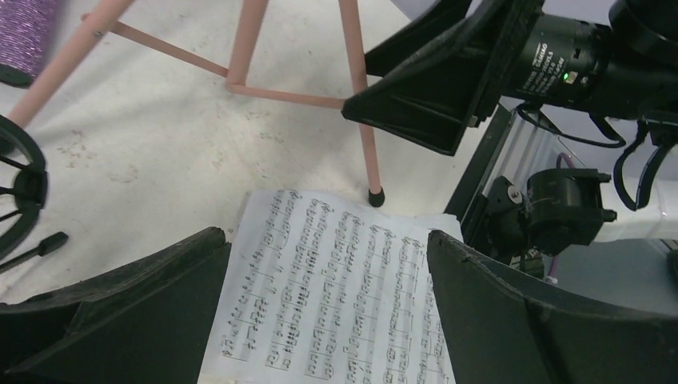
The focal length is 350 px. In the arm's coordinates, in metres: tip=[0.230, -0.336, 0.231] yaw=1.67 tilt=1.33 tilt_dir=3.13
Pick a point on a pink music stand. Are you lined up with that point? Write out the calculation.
Pink music stand: at (100, 22)
Where the gripper would land if it went straight down: (239, 298)
Error right in the picture: about -0.135 m
Error up in the picture: about 0.152 m
Picture right, in the arm's axes = (cos(yaw), sin(yaw)) = (cos(1.67), sin(1.67)) = (-0.099, 0.995)
Picture up, in the arm's axes = (-sin(yaw), cos(yaw)) = (-0.995, -0.099)
Move = error right * picture right + error up * picture up = -0.135 * (-0.099, 0.995) + 0.152 * (-0.995, -0.099) = (-0.138, -0.149) m
New position = tip + move = (0.230, -0.336) + (-0.138, -0.149) = (0.092, -0.485) m
Length of the move = sqrt((-0.138)^2 + (-0.149)^2) = 0.203 m
Lined up (within 0.02 m)? 0.203 >= 0.02, so no
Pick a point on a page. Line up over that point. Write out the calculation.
Page: at (328, 319)
Where the gripper would land if it went straight down: (239, 298)
Error right in the picture: about 0.092 m
Error up in the picture: about -0.015 m
Picture right, in the arm's axes = (cos(yaw), sin(yaw)) = (cos(1.67), sin(1.67)) = (-0.099, 0.995)
Picture up, in the arm's axes = (-sin(yaw), cos(yaw)) = (-0.995, -0.099)
Move = error right * picture right + error up * picture up = 0.092 * (-0.099, 0.995) + (-0.015) * (-0.995, -0.099) = (0.006, 0.093) m
New position = tip + move = (0.230, -0.336) + (0.006, 0.093) = (0.236, -0.243) m
Length of the move = sqrt(0.006^2 + 0.093^2) = 0.093 m
Lined up to begin with (within 0.02 m)? 0.093 >= 0.02, so no
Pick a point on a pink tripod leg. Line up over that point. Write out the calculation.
Pink tripod leg: at (66, 55)
Where the gripper would land if it went straight down: (239, 298)
Error right in the picture: about -0.155 m
Error up in the picture: about 0.139 m
Picture right, in the arm's axes = (cos(yaw), sin(yaw)) = (cos(1.67), sin(1.67)) = (-0.099, 0.995)
Picture up, in the arm's axes = (-sin(yaw), cos(yaw)) = (-0.995, -0.099)
Move = error right * picture right + error up * picture up = -0.155 * (-0.099, 0.995) + 0.139 * (-0.995, -0.099) = (-0.123, -0.168) m
New position = tip + move = (0.230, -0.336) + (-0.123, -0.168) = (0.107, -0.504) m
Length of the move = sqrt((-0.123)^2 + (-0.168)^2) = 0.208 m
Lined up to begin with (within 0.02 m)? 0.208 >= 0.02, so no
